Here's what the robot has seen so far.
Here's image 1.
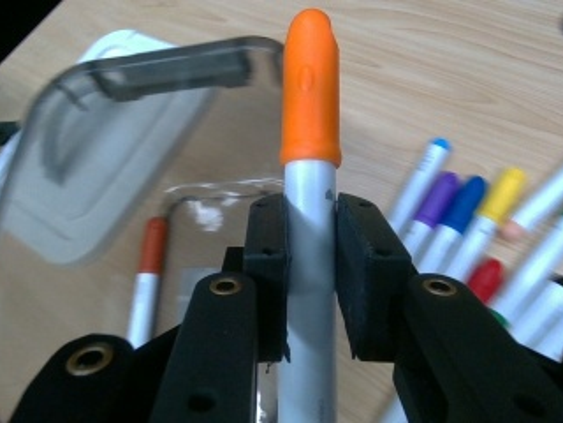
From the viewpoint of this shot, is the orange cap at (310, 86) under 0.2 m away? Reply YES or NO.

YES

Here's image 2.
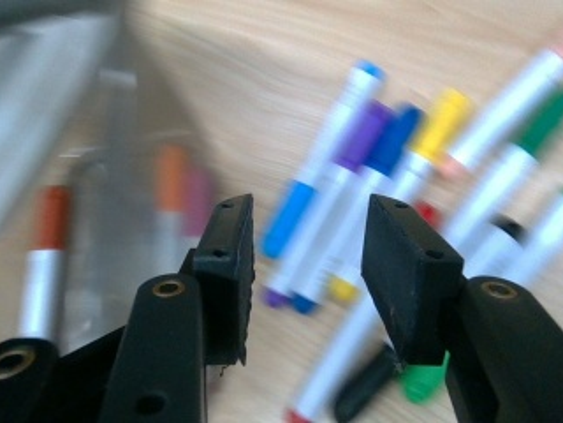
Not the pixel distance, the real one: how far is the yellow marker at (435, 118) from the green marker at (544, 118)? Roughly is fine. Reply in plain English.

They're about 0.05 m apart.

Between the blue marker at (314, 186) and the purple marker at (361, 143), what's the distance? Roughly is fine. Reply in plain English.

About 0.04 m.

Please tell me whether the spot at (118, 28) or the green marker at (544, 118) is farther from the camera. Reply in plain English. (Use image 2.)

My answer is the spot at (118, 28).

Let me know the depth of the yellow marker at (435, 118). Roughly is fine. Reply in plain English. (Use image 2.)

Around 0.22 m.

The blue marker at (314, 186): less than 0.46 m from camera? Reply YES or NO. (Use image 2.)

YES

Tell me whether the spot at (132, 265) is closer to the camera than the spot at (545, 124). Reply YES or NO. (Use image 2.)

NO

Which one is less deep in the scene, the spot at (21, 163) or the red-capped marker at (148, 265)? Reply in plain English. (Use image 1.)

I'd say the spot at (21, 163).

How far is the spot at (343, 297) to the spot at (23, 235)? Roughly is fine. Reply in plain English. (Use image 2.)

Best guess: 0.24 m.

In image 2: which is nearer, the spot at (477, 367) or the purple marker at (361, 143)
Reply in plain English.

It's the spot at (477, 367).

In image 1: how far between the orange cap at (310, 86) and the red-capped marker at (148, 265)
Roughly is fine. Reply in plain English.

Somewhere around 0.23 m.

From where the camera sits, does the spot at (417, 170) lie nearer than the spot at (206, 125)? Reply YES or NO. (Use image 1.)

YES

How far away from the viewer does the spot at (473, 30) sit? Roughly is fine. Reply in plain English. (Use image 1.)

Depth: 0.34 m.

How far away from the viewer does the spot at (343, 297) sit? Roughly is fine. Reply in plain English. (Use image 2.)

Approximately 0.21 m.

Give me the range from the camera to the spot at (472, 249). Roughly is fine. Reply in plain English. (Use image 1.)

The camera is 0.25 m from the spot at (472, 249).

